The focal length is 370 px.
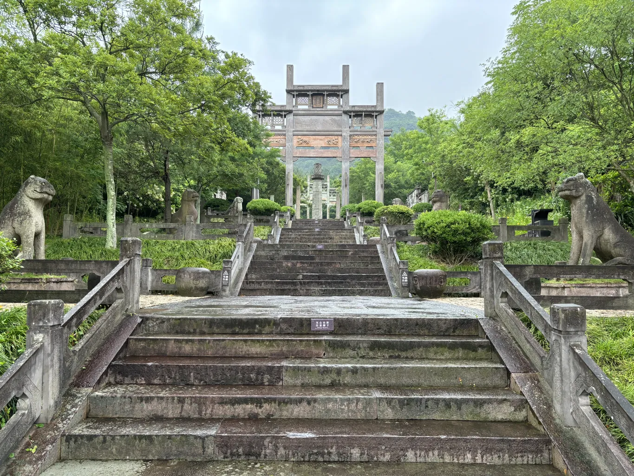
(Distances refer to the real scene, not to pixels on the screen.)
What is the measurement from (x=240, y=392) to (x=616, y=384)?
3.24 m

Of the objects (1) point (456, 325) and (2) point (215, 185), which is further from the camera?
(2) point (215, 185)

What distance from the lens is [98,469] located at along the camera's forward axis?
8.59 feet

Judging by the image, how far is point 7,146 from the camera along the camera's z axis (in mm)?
11406

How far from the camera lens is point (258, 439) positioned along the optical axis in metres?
2.75

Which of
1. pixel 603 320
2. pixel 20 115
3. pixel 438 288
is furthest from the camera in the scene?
pixel 20 115

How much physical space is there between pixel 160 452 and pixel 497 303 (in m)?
3.58

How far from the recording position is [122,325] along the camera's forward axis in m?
4.02

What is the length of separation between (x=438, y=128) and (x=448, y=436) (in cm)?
2864

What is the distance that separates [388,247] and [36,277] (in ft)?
25.2

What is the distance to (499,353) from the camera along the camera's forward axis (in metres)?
3.64

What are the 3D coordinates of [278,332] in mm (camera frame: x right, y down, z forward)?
(-431, 1052, 4176)

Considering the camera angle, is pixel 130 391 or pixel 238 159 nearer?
pixel 130 391

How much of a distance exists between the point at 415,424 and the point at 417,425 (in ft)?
0.07

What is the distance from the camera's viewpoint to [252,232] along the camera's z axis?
39.4 ft

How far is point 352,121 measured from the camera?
26844 millimetres

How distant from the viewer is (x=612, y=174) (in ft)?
38.1

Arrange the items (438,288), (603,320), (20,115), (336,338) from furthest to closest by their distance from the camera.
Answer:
1. (20,115)
2. (438,288)
3. (603,320)
4. (336,338)

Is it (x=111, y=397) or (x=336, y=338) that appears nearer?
(x=111, y=397)

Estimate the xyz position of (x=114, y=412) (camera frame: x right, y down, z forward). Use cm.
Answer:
(-170, 146, 312)

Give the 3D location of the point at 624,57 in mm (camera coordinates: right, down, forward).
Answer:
(7419, -4348, 8992)

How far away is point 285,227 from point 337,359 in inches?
601

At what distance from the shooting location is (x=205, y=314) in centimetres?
473
